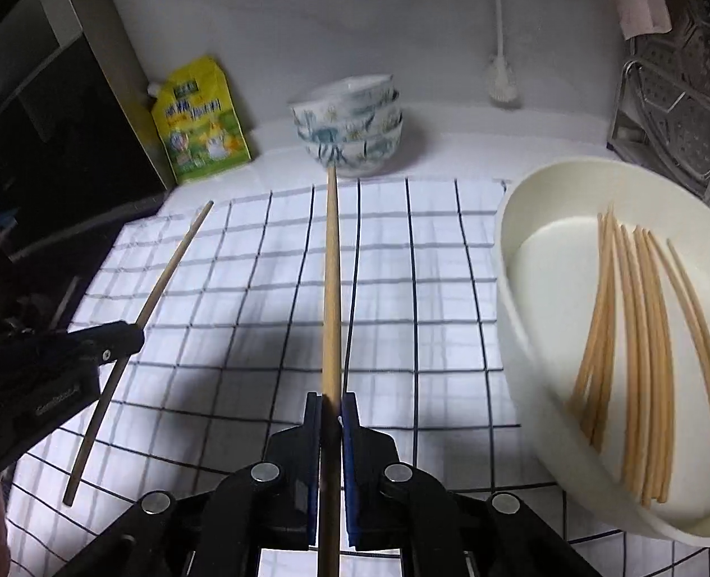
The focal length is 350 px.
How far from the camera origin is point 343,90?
1.196ft

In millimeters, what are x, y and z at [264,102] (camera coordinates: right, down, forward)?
(-118, -259, 416)

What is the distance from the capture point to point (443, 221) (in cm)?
30.3

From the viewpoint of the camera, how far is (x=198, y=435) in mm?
205

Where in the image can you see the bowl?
[512, 292]

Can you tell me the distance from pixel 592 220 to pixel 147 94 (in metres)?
0.562

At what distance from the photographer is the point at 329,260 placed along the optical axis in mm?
162

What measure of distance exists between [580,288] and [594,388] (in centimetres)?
7.7

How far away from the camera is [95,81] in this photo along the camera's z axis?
0.941ft

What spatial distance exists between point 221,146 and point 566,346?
461 millimetres

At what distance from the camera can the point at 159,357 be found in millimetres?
253

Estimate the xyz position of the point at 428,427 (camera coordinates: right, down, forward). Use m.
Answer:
(0.045, 0.082, 0.191)

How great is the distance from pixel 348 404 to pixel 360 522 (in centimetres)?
5.1

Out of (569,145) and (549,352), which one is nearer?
(549,352)

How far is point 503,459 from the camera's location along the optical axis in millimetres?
170

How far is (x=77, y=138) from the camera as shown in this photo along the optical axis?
0.343 m

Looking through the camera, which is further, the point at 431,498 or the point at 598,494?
the point at 598,494

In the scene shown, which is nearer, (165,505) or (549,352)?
(165,505)
